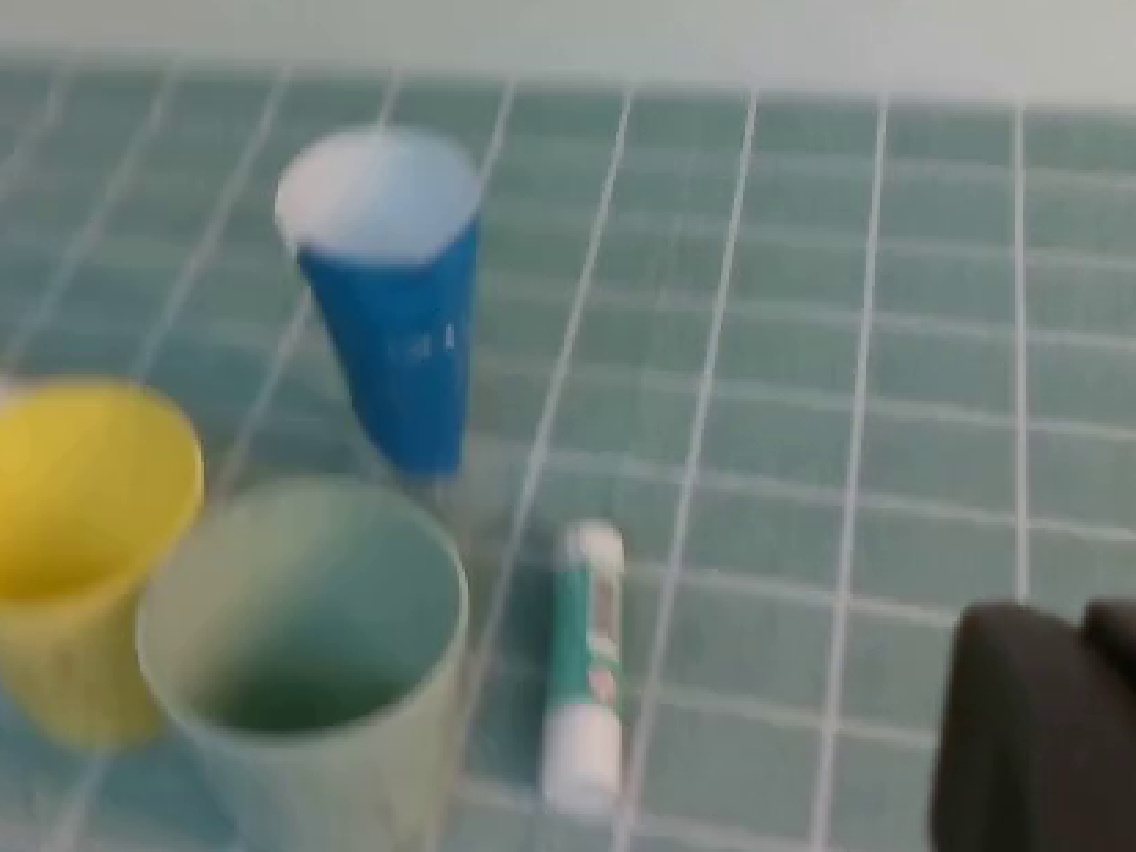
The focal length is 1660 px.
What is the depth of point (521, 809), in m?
0.424
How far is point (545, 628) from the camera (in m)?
0.464
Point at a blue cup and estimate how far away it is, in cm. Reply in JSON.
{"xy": [375, 202], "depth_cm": 44.3}
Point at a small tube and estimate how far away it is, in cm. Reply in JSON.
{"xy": [584, 729], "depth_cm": 42.0}
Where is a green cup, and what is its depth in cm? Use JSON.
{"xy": [303, 619], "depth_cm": 42.9}
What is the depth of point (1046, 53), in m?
0.606
